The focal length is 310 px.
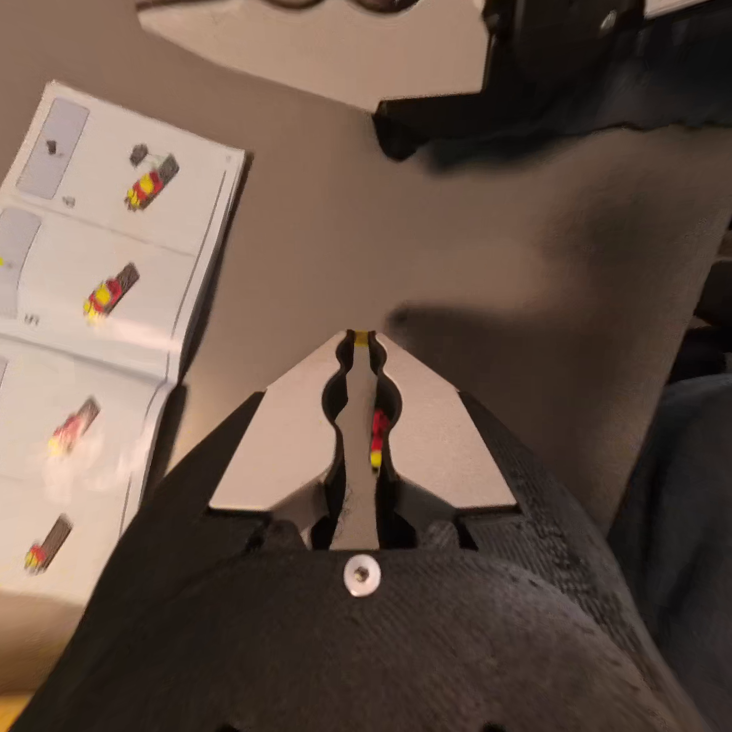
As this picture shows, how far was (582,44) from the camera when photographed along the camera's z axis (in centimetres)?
11.1

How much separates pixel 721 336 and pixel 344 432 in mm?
483

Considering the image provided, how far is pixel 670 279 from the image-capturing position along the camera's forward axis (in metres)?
0.215

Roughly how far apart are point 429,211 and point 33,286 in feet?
0.720

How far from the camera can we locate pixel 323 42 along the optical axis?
0.086m

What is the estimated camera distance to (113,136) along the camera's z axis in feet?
0.545

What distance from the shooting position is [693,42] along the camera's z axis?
16.2 cm

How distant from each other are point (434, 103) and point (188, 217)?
0.454 feet

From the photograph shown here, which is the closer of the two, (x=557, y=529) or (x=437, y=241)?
(x=557, y=529)

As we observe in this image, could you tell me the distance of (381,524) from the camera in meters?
0.195

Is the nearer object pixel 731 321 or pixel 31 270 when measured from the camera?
pixel 31 270

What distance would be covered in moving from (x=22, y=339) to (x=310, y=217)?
0.554 feet

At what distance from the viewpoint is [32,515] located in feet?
0.538

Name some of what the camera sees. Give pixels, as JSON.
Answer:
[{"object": "small yellow brick", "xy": [361, 339]}]

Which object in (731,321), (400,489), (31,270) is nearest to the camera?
(400,489)

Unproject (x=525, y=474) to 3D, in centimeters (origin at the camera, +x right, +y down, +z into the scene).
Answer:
(3.7, 2.5, 7.1)

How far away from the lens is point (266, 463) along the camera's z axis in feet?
0.240

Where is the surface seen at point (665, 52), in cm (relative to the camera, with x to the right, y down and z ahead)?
(16.2, -16.9, 16.6)
